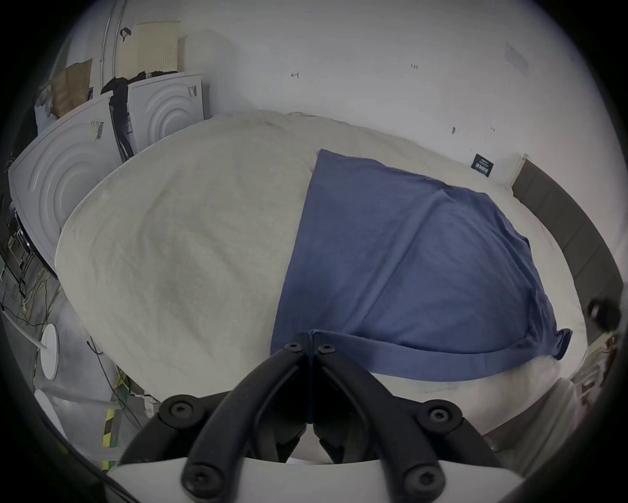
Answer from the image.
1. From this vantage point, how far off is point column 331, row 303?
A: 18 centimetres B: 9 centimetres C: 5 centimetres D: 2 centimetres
A: 18 centimetres
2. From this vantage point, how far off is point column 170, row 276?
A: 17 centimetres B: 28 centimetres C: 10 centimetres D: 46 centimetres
A: 17 centimetres
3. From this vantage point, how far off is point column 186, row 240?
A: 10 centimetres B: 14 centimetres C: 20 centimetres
C: 20 centimetres
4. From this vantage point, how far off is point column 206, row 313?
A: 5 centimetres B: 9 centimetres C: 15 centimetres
C: 15 centimetres
